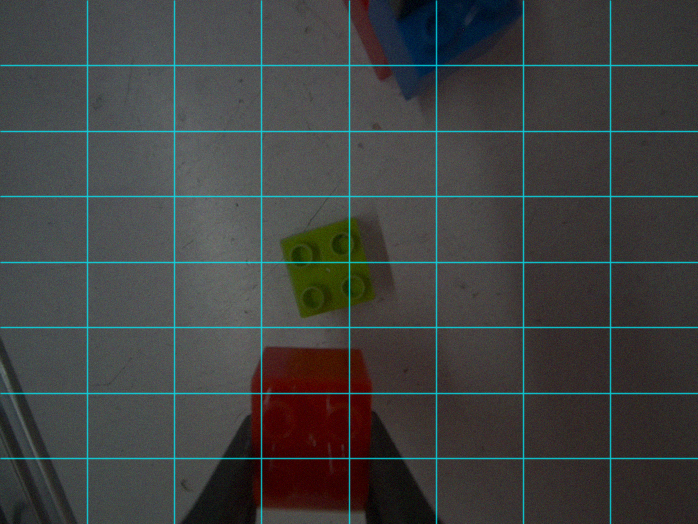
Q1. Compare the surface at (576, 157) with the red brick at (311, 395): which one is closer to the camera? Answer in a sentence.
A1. Between the red brick at (311, 395) and the surface at (576, 157), the nearer to the camera turns out to be the red brick at (311, 395).

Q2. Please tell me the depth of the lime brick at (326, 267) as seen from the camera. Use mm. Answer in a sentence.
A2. The camera is separated from the lime brick at (326, 267) by 126 mm.

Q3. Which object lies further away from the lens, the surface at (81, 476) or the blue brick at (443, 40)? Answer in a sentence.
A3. Between the blue brick at (443, 40) and the surface at (81, 476), the one that lies farther from the camera is the surface at (81, 476).

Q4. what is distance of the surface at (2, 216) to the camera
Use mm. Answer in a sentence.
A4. From where the picture was taken, the surface at (2, 216) is about 132 mm away.

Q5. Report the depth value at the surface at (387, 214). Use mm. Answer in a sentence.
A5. The estimated depth of the surface at (387, 214) from the camera is 135 mm.

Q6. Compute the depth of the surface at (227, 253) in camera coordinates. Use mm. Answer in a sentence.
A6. The z-distance from the camera to the surface at (227, 253) is 137 mm.

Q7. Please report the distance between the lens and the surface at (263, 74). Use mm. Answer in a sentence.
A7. The depth of the surface at (263, 74) is 126 mm.

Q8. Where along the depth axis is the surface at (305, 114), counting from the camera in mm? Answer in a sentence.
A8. From the viewpoint of this photo, the surface at (305, 114) is 129 mm away.

